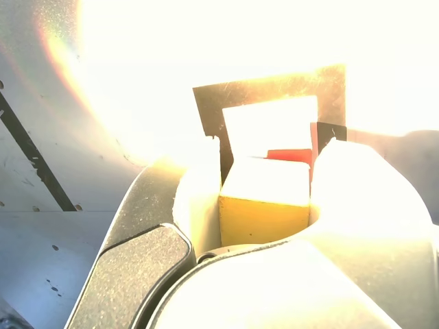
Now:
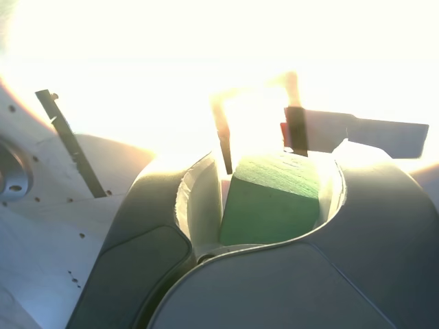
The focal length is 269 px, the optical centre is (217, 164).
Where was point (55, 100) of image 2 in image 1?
[2, 90]
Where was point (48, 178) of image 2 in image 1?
[8, 182]
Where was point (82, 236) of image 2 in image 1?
[55, 248]
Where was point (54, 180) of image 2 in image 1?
[15, 186]
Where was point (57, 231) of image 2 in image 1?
[28, 239]
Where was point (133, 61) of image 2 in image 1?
[90, 41]
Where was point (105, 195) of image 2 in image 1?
[75, 209]
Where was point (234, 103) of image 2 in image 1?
[236, 111]
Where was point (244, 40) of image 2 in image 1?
[255, 13]
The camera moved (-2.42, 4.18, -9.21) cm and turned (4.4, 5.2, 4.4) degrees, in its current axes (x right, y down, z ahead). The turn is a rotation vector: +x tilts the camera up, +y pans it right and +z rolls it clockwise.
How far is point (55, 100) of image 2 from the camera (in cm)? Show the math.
Match in image 1: (2, 90)
Lens distortion: small
Corrected for the turn = (2, 90) rotated by (-4.4, -5.2, -4.4) degrees = (-42, 125)
Parallax in x = -42 - 55 = -97 px
Pixels from centre = -42 - 217 = -259 px
Depth = (focal length * move right - pixels from centre * move ahead) / parallax = (269 * (-2.42) - (-259) * (-9.21)) / (-97) = (-650.98 - 2385.39) / (-97) = -3036.37 / (-97) = 31.3 cm
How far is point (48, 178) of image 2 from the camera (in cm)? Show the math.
Match in image 1: (8, 182)
Lens distortion: small
Corrected for the turn = (8, 182) rotated by (-4.4, -5.2, -4.4) degrees = (-34, 224)
Parallax in x = -34 - 48 = -82 px
Pixels from centre = -34 - 217 = -251 px
Depth = (focal length * move right - pixels from centre * move ahead) / parallax = (269 * (-2.42) - (-251) * (-9.21)) / (-82) = (-650.98 - 2311.71) / (-82) = -2962.69 / (-82) = 36.1 cm
